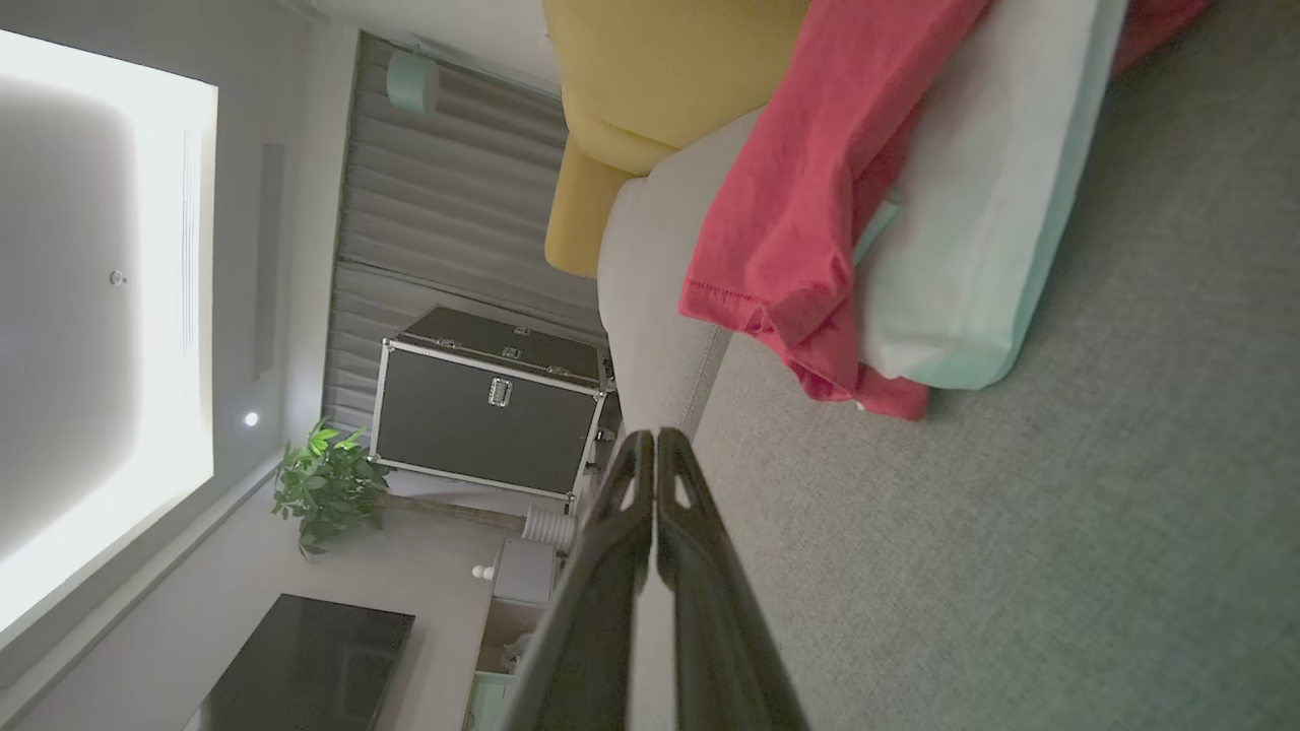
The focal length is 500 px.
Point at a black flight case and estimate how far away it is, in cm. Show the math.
Position in the image: (488, 407)
Endpoints: (378, 379), (606, 424)
Size in pixels = √((606 - 378)² + (424 - 379)²) = 232 px
Real size ≈ 121.8 cm
Depth = focal length · real size / size in pixels = 500 · 121.8 / 232 = 262.5 cm
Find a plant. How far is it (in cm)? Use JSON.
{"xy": [326, 481], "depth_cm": 299.0}
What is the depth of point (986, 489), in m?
0.146
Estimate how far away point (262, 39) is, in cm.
253.2
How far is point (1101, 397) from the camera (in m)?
0.122
